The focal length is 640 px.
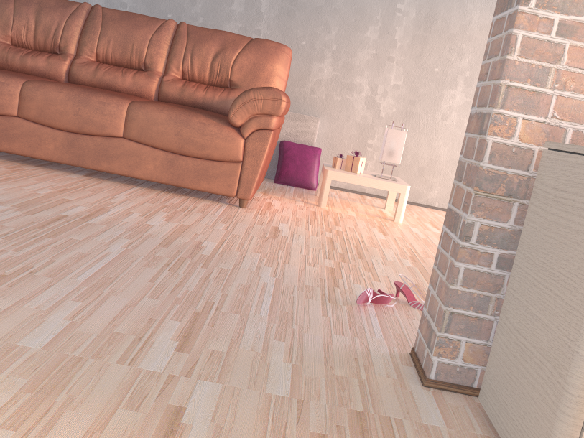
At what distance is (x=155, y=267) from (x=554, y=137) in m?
1.24

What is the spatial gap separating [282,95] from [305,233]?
0.74 meters

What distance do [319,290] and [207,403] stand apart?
3.14 ft

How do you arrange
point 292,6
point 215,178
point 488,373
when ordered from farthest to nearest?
point 292,6, point 215,178, point 488,373

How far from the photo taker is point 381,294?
2.09 meters

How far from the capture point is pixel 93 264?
193cm

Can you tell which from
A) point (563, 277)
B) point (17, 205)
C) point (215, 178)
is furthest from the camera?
point (215, 178)

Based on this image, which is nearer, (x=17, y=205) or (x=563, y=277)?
(x=563, y=277)

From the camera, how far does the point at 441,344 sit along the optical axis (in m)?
1.49

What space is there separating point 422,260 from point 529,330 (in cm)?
174

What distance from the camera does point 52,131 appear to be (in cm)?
335

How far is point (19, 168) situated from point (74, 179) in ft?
0.96

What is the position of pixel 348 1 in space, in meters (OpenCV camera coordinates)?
(0.43, -1.67, 4.86)

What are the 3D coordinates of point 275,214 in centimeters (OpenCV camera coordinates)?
(-9, -3, 342)

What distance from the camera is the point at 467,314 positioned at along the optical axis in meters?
1.47

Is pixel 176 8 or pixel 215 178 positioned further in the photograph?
pixel 176 8

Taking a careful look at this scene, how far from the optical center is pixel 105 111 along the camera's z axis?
3.30 metres

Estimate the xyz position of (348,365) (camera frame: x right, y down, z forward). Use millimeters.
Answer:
(136, 353, 1540)

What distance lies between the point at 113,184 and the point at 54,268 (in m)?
1.57

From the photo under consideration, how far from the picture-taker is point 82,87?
3.44 metres

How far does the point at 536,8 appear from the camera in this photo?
1354mm

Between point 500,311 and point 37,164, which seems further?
point 37,164

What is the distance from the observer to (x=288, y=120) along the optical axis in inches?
191
